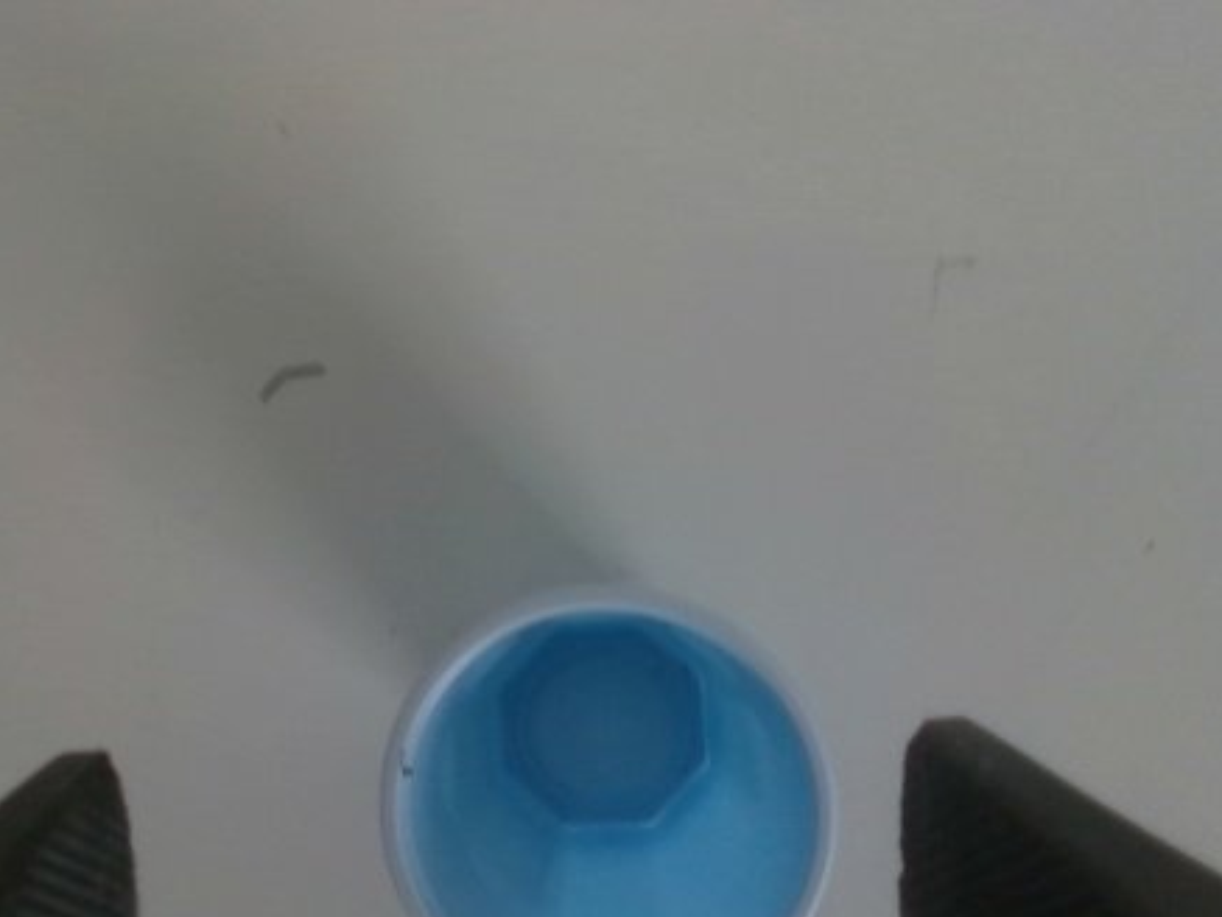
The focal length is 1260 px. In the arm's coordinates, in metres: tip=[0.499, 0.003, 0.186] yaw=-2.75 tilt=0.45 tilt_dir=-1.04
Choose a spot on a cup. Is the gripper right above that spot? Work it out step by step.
Cup: at (608, 800)
Where the gripper would land: (567, 679)
Offset right in the image: about 0.008 m
Offset up in the image: about -0.026 m
Image right, in the arm's axes = (cos(yaw), sin(yaw)) = (cos(-2.75), sin(-2.75)) = (-0.924, -0.382)
Image up, in the arm's axes = (-sin(yaw), cos(yaw)) = (0.382, -0.924)
Move = offset right * image right + offset up * image up = 0.008 * (-0.924, -0.382) + (-0.026) * (0.382, -0.924) = (-0.017, 0.021) m
Goal = tip + move = (0.499, 0.003) + (-0.017, 0.021) = (0.482, 0.024) m
Length of the move = sqrt((-0.017)^2 + 0.021^2) = 0.027 m
Lined up (within 0.02 m)? 0.027 >= 0.02, so no
